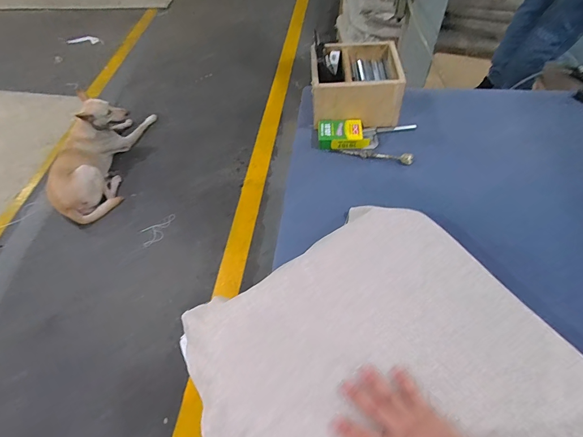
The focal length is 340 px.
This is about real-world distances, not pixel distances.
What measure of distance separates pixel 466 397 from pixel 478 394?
0.061ft

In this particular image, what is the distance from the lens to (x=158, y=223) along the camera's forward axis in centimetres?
170.8

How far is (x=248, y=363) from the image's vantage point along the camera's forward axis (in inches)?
21.04

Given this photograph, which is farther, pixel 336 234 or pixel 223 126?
pixel 223 126

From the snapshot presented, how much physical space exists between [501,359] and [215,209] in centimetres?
144.4

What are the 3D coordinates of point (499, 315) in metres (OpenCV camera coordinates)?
(0.335, 0.156, 0.549)

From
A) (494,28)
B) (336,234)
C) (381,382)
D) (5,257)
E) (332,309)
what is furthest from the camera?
(494,28)

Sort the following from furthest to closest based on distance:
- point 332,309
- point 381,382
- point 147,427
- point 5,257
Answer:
point 5,257
point 147,427
point 332,309
point 381,382

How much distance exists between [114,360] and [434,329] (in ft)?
4.296

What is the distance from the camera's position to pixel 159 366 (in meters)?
1.372

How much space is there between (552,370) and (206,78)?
2586mm

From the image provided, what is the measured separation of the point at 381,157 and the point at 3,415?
1585 mm

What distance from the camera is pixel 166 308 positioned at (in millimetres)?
1464

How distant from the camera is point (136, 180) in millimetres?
1877

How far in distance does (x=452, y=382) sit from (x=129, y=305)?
1.348 m

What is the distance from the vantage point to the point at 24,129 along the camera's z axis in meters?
2.112

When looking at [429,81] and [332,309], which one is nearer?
[332,309]

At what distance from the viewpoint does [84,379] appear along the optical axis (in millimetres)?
1333

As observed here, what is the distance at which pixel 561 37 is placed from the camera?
125.5 cm

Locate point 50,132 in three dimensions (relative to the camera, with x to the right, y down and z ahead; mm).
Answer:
(-1466, -524, 2069)

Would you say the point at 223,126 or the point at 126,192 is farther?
the point at 223,126

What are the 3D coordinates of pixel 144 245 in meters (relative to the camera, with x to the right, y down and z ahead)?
(-0.712, 0.133, 1.646)

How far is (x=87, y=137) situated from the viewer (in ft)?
5.939
